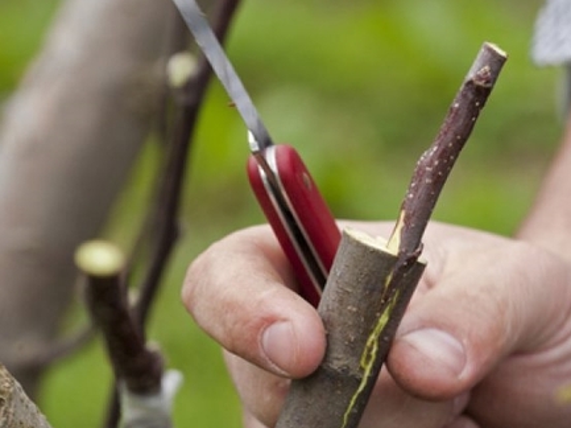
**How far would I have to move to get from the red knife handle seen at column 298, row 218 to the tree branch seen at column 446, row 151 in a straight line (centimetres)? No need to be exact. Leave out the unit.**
10

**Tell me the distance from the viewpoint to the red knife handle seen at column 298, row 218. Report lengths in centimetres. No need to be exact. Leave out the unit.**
75

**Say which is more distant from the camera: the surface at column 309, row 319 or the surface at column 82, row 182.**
surface at column 82, row 182

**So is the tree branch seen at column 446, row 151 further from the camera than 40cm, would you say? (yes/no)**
yes

